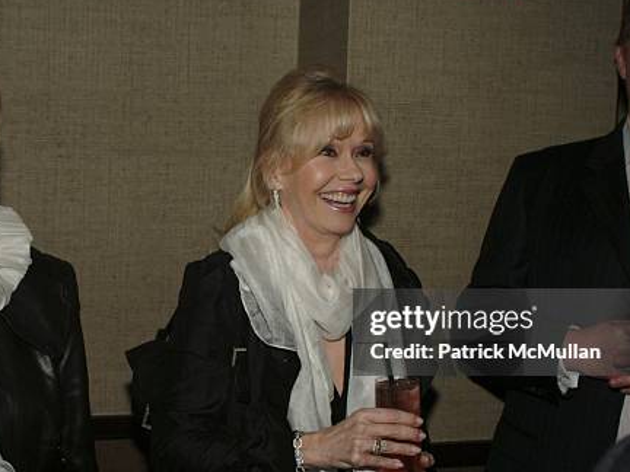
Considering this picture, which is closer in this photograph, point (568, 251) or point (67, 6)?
point (568, 251)

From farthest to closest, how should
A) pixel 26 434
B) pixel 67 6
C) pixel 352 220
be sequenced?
pixel 67 6 > pixel 352 220 > pixel 26 434

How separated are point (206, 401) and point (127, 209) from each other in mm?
1322

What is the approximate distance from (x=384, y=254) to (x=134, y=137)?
43.9 inches

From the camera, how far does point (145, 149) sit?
129 inches

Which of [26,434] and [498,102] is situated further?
[498,102]

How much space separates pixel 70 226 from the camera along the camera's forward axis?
3.21 m

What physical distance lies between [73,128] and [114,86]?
19cm

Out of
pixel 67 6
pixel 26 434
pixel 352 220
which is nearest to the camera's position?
pixel 26 434

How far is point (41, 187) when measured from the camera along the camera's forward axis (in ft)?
10.4

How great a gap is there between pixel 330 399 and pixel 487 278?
56cm

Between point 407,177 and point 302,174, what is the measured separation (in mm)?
935

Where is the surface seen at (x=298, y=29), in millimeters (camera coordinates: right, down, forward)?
(-56, -693, 3422)

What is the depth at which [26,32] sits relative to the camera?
3.10m

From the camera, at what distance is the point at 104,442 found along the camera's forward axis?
3.29m

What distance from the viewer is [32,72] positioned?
10.2 feet

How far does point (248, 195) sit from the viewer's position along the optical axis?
8.03ft

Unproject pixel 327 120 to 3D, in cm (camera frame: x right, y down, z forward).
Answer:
(3, -26, 231)

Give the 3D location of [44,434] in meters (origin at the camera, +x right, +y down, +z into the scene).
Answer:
(-0.51, 0.38, 1.92)

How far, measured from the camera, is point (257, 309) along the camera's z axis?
7.32 ft

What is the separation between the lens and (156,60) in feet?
10.7

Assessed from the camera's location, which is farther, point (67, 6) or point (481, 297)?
point (67, 6)

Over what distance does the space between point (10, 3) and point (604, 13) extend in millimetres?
1864
